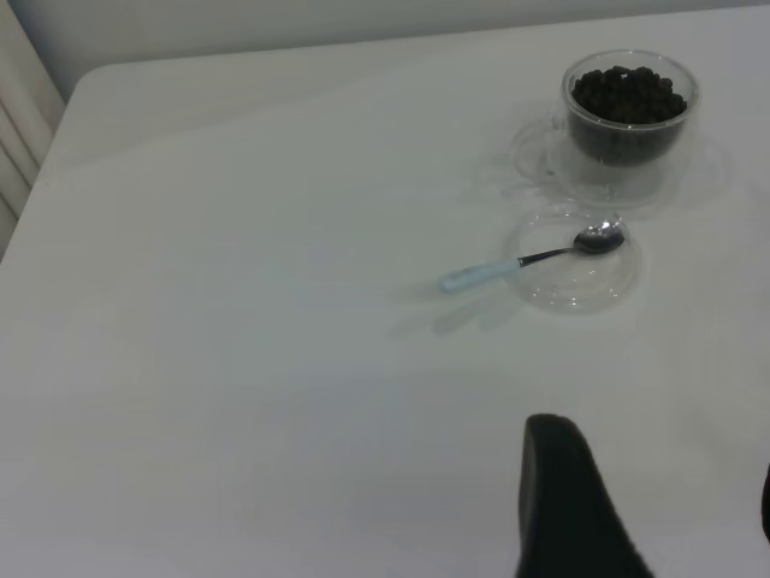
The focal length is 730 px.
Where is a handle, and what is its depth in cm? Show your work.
Location: (466, 277)
Edge pixels: (441, 286), (517, 260)
Apparent size = √((517 − 441)² + (286 − 260)²) = 80 px
Physical size ≈ 5.5 cm
Distance = focal length × physical size ÷ apparent size = 730 × 5.5 ÷ 80 = 50.2 cm
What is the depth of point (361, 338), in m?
0.467
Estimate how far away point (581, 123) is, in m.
0.477
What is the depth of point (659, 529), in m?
0.378
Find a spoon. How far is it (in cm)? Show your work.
Location: (599, 240)
Edge pixels: (443, 291), (622, 231)
Apparent size = √((622 − 443)² + (291 − 231)²) = 189 px
Physical size ≈ 13.1 cm
Distance = focal length × physical size ÷ apparent size = 730 × 13.1 ÷ 189 = 50.6 cm
